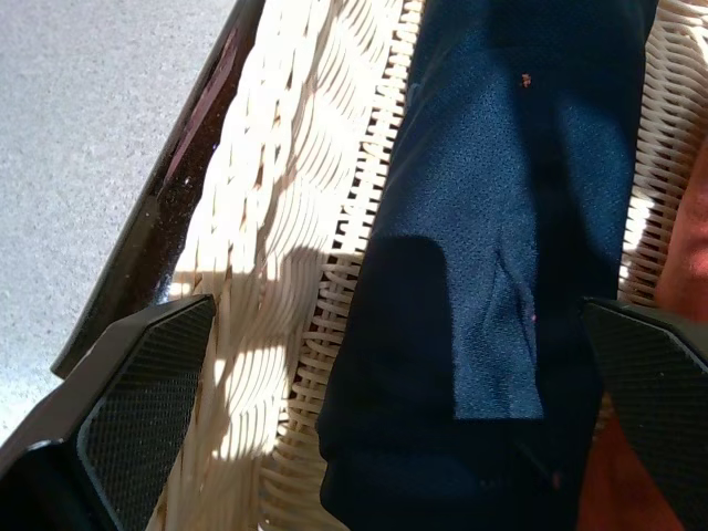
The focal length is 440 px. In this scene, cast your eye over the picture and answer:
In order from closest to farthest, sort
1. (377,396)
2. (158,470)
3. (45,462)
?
(45,462) → (158,470) → (377,396)

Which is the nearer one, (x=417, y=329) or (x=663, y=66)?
(x=417, y=329)

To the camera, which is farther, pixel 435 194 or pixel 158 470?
pixel 435 194

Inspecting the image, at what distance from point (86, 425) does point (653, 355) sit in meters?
0.093

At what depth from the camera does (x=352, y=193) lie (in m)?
0.162

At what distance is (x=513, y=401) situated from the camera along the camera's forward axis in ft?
0.375

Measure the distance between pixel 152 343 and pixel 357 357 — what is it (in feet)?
0.190

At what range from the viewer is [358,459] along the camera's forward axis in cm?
11.3

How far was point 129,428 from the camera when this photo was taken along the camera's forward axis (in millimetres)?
73

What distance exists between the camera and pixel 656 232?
0.177 metres

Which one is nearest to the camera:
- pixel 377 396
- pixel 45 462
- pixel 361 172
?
pixel 45 462

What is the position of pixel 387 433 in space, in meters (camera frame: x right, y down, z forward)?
(0.009, 0.042, 0.111)

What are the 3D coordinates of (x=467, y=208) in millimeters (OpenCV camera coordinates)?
(32, -16, 119)

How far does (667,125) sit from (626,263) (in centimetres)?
6.4

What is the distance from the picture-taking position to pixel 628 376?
0.083 metres

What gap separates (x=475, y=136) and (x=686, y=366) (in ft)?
0.256

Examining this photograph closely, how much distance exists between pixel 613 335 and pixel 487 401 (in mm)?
38

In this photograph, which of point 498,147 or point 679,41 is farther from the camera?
point 679,41

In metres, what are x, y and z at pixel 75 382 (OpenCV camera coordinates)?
(-0.044, 0.018, 0.069)

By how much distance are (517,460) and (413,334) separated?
4.3cm

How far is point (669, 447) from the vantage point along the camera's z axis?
2.93 inches

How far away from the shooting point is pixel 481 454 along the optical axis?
0.111m

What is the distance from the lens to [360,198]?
0.531 ft
